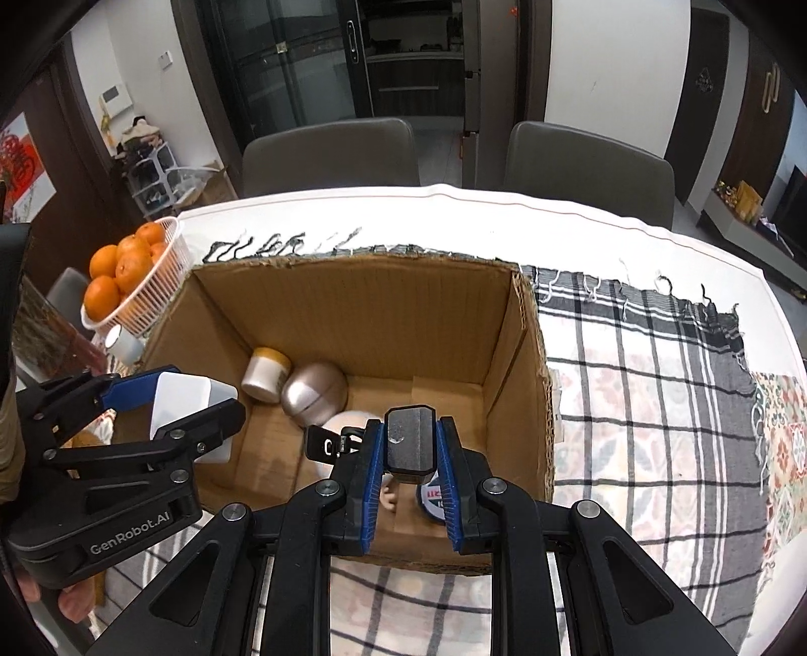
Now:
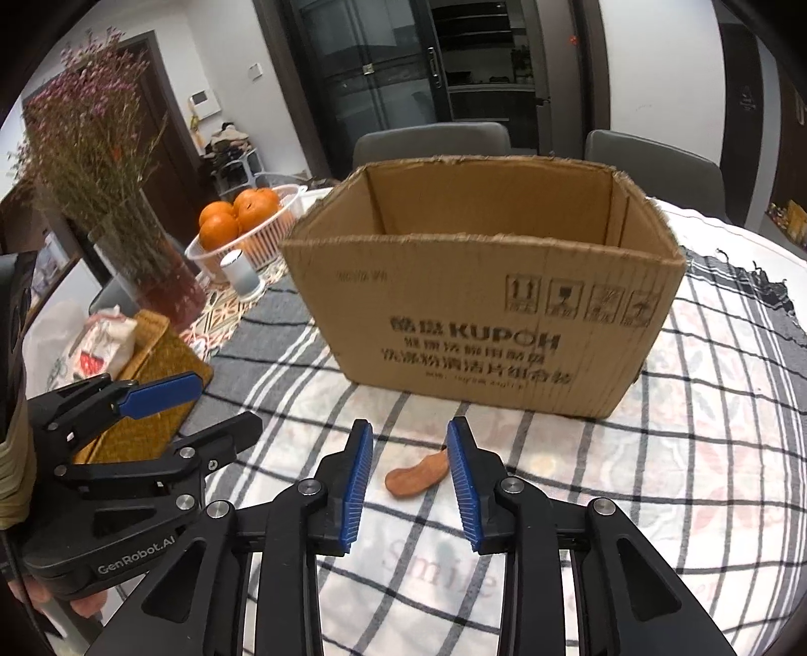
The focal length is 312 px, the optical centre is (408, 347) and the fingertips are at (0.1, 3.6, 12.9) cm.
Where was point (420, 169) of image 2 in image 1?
[249, 273]
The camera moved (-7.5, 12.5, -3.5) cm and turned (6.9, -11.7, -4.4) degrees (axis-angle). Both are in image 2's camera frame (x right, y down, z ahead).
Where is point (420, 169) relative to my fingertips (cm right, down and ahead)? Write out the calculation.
In image 1: (249, 273)
Lens distortion: too large to triangulate
Depth by eye ≈ 24.5 cm
Right of the camera ≈ 1.1 cm
Down from the camera ≈ -15.8 cm
Offset = (right, down, depth) - fingertips = (1.1, -15.8, 24.5) - (0.1, 3.6, 12.9) = (1.0, -19.4, 11.6) cm
Between the fingers? no
